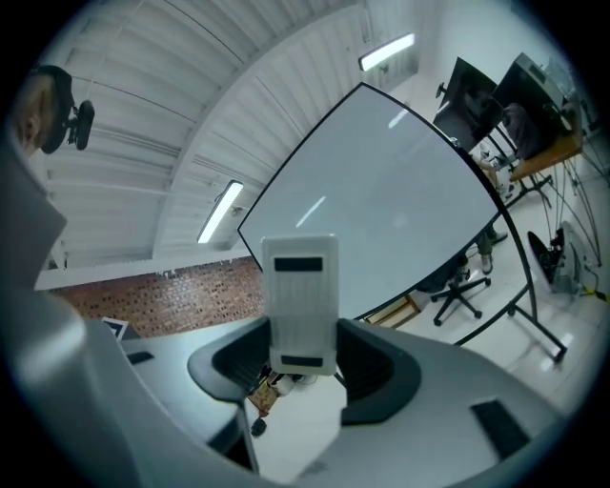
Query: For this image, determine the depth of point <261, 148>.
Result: Approximately 73.9 in
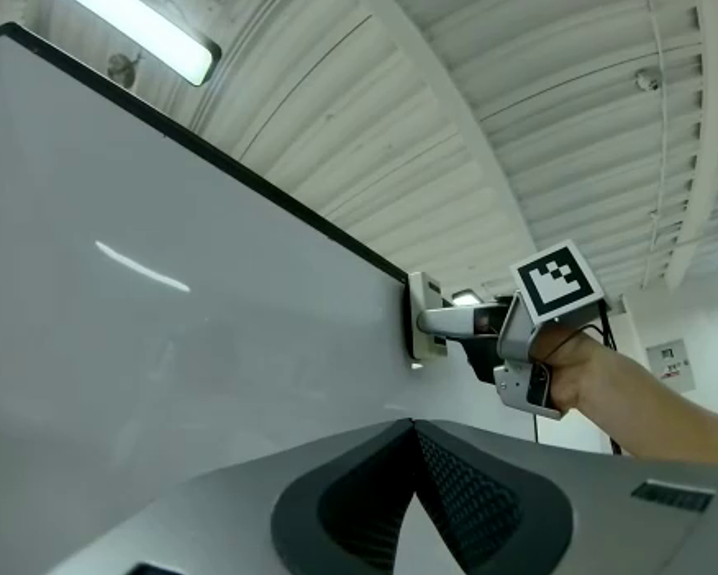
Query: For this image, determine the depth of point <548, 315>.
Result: Approximately 6.6 in
